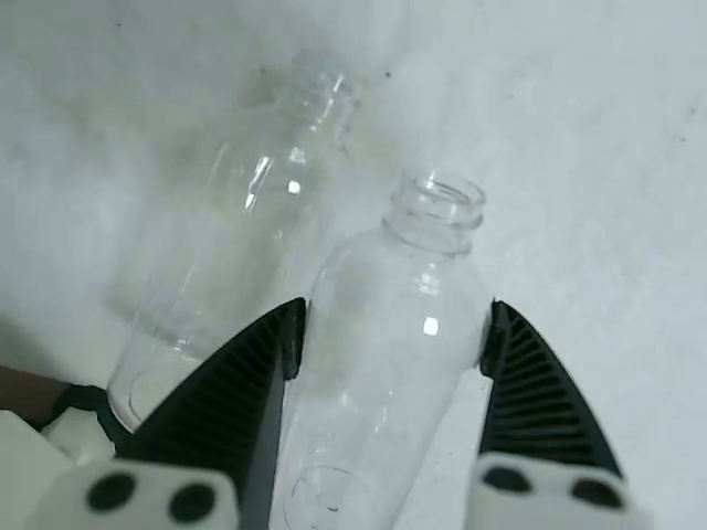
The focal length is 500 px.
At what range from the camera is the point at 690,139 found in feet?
0.54

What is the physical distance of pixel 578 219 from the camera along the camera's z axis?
0.17m

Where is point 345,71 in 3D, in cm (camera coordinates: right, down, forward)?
(-0.5, -5.8, 14.9)

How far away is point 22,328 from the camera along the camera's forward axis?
175mm

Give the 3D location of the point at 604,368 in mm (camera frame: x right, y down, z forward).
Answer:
(97, 41, 200)

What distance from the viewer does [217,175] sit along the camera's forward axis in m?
0.16

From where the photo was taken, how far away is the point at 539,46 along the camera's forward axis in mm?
150

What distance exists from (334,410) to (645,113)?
141mm

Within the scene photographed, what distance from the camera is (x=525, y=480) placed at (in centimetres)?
7.4

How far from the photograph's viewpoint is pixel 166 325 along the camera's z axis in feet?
0.58

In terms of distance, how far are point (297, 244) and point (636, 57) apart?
12.2 cm

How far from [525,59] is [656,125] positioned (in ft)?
0.17

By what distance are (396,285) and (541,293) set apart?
0.199ft

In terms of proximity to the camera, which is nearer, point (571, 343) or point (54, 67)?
point (54, 67)

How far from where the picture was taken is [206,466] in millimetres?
80

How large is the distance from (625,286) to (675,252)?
0.068ft

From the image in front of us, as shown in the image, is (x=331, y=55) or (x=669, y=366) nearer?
(x=331, y=55)

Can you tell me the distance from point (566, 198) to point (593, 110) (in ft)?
0.09

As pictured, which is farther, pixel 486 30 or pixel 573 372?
pixel 573 372

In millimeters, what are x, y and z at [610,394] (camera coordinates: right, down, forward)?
(102, 53, 206)

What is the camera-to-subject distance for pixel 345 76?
0.15 meters
